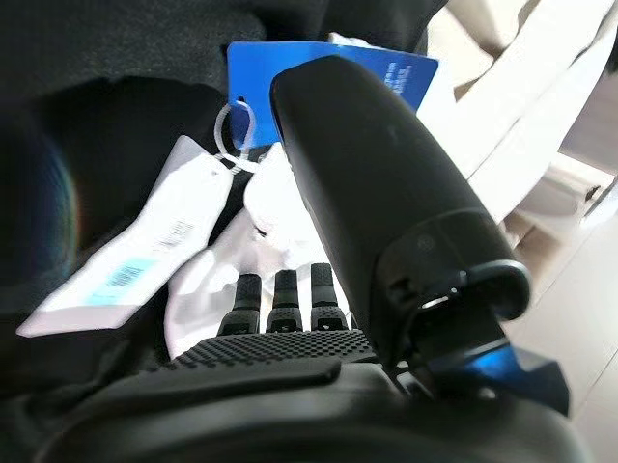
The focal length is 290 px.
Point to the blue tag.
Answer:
[395,71]

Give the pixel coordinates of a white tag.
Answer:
[125, 260]

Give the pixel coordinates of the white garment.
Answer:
(208,281)

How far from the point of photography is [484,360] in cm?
4.3
